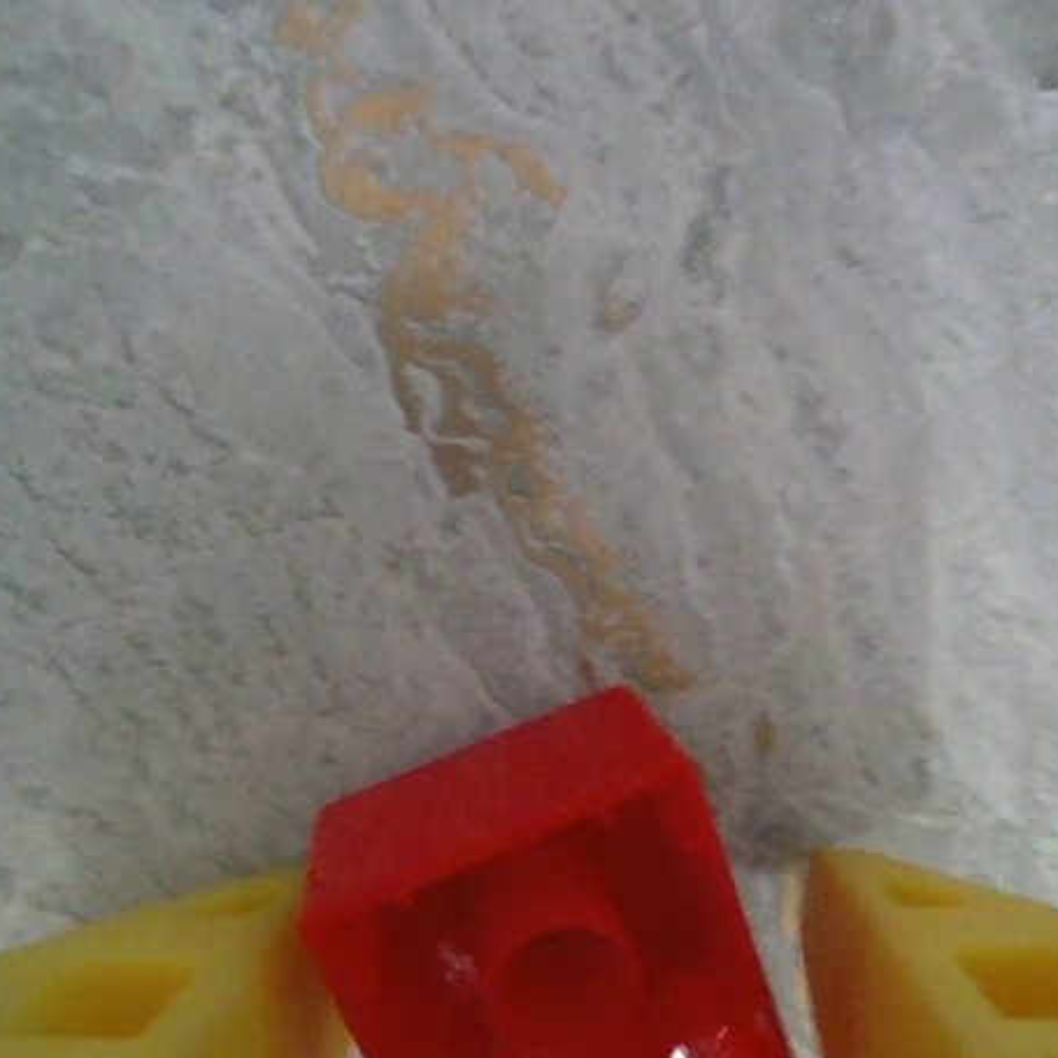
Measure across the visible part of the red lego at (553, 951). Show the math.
Real size ≈ 3.2 cm
Edges: (348, 1019), (736, 891)
Size in pixels = √((736 − 348)² + (1019 − 891)²) = 409 px
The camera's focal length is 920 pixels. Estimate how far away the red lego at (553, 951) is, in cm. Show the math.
Distance = focal length × real size / size in pixels = 920 × 3.2 / 409 = 7.2 cm
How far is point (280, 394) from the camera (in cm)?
8.2
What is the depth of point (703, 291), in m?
0.087
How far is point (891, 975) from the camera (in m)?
0.068
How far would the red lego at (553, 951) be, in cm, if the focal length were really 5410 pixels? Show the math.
Distance = focal length × real size / size in pixels = 5410 × 3.2 / 409 = 42.3 cm
